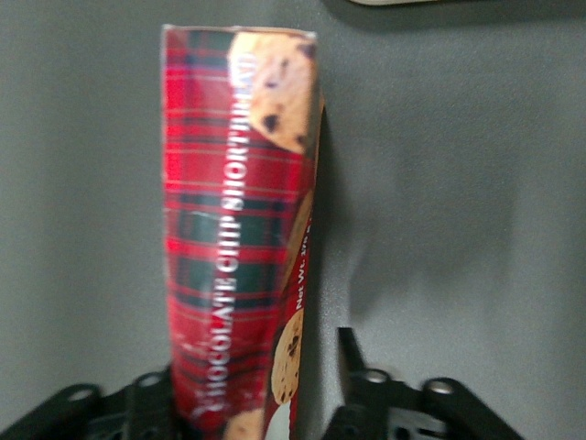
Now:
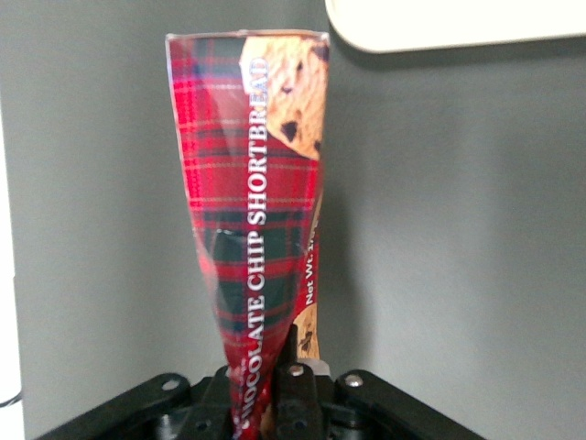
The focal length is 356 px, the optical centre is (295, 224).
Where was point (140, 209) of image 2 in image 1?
[62, 215]
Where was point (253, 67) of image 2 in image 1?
moved
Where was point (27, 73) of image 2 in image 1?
out of view
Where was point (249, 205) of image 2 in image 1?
moved
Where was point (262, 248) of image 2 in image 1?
moved
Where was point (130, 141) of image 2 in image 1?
[51, 126]
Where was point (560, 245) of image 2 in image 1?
out of view
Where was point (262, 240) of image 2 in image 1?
moved
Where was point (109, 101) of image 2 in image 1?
[24, 72]
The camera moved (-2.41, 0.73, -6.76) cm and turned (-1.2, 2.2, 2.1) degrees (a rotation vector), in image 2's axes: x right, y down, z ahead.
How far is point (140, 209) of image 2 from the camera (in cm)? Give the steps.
Match in image 1: (62, 215)
Lens distortion: small
With the camera's turn undone = (62, 215) rotated by (1.2, -2.2, -2.1) degrees = (42, 216)
Disparity in x = 42 - 140 = -98 px
Pixels from centre = 42 - 295 = -253 px
Depth = (focal length * move right - pixels from centre * move ahead) / disparity = (356 * (-2.41) - (-253) * (-6.76)) / (-98) = (-857.96 - 1710.28) / (-98) = -2568.24 / (-98) = 26.2 cm
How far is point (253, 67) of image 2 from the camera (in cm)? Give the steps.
Match in image 1: it moved, so can't triangulate
Estimated depth: about 8.8 cm
